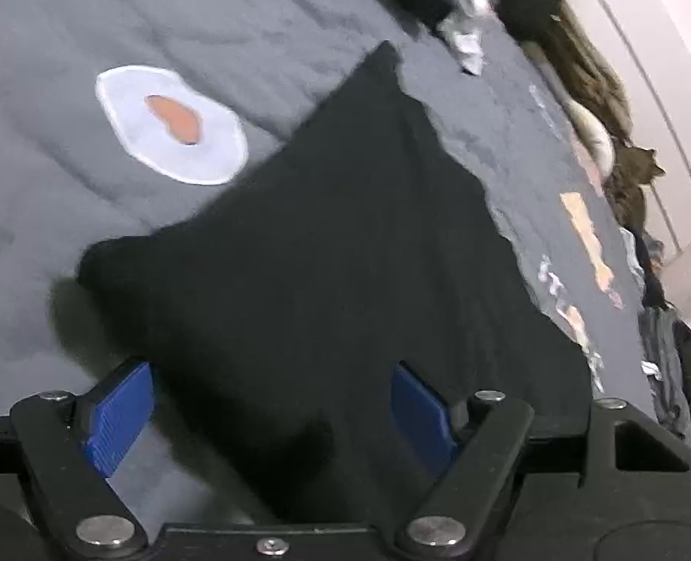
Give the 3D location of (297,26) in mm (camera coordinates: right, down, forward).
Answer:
(-28, -165, 341)

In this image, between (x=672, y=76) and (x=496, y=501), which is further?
(x=672, y=76)

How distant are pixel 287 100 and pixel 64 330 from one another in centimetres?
18.6

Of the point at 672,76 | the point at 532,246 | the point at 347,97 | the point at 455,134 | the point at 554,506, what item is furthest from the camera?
the point at 672,76

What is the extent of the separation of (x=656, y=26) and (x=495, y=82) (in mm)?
1166

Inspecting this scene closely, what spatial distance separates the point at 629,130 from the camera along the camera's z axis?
1.60 metres

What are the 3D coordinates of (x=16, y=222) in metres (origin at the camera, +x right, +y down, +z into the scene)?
(-0.095, -0.016, 0.144)

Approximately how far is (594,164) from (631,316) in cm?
61.7

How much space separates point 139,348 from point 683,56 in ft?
6.47

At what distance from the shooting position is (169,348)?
160 millimetres

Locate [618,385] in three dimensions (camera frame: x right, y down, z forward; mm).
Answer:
(377, 148, 705)

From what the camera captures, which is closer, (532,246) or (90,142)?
(90,142)

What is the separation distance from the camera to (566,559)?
57mm

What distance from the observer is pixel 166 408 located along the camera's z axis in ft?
0.55

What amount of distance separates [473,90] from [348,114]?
41.0 centimetres

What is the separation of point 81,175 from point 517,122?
0.79 m

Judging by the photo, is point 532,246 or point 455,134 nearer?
point 455,134

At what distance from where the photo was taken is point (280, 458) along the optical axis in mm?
180

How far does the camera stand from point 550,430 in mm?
94

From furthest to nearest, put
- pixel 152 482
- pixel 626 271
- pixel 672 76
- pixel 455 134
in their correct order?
1. pixel 672 76
2. pixel 626 271
3. pixel 455 134
4. pixel 152 482

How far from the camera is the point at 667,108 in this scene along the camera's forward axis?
1634mm

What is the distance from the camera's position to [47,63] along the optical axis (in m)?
0.17

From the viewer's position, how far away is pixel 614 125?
1.53 meters
